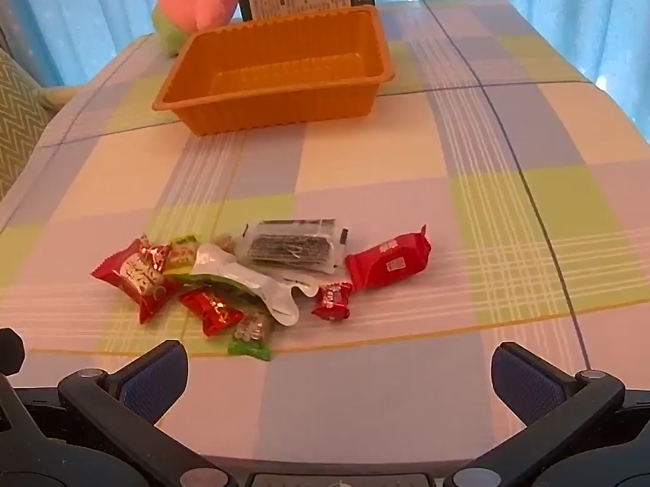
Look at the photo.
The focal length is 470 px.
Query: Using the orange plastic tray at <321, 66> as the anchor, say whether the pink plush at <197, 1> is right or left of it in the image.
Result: Left
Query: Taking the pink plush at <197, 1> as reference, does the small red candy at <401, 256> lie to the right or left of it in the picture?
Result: Right
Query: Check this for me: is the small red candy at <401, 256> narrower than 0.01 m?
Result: No
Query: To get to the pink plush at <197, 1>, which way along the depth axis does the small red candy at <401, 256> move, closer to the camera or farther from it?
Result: Farther
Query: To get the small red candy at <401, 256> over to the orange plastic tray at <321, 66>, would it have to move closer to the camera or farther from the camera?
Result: Farther
